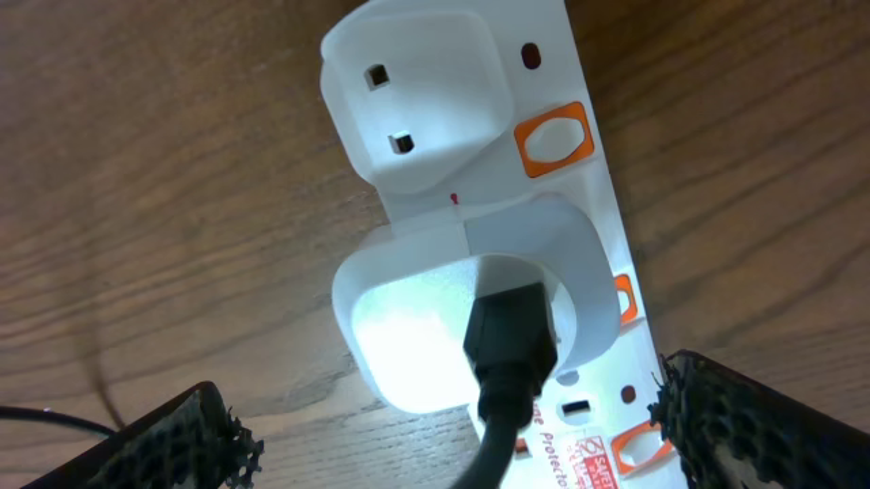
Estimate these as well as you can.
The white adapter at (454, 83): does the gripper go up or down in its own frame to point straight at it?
up
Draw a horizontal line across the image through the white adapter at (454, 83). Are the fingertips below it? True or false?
true
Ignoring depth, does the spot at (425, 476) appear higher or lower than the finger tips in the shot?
lower
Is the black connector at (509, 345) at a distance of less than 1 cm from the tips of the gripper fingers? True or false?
false
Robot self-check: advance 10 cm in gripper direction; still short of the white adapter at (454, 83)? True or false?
false
